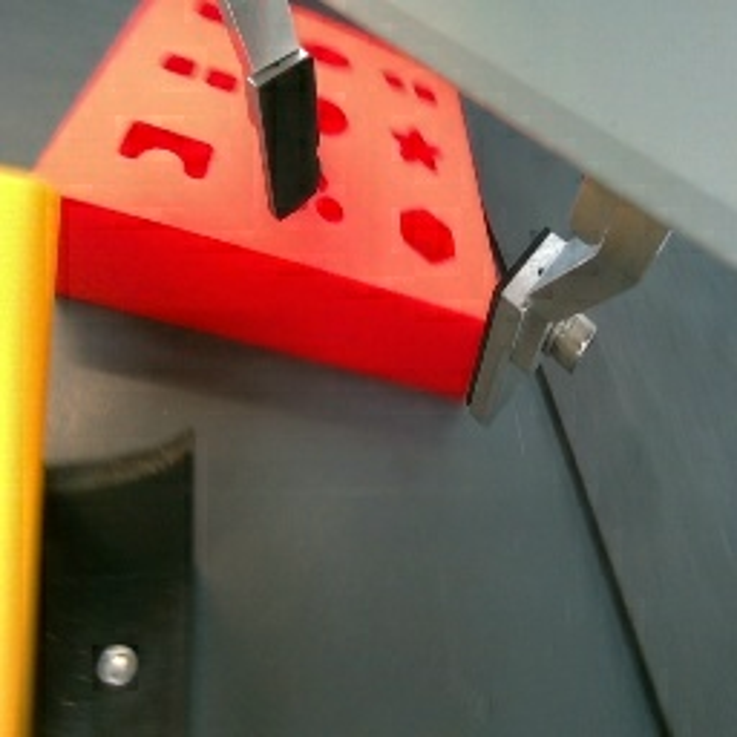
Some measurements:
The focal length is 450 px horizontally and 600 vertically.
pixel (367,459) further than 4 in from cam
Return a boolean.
True
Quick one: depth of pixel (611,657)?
I'd say 21.7 cm.
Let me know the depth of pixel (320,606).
Maybe 19.0 cm.
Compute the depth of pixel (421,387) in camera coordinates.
Depth: 26.5 cm.
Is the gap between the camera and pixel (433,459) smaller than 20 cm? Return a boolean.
False
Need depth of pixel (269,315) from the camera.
It's 23.3 cm away.
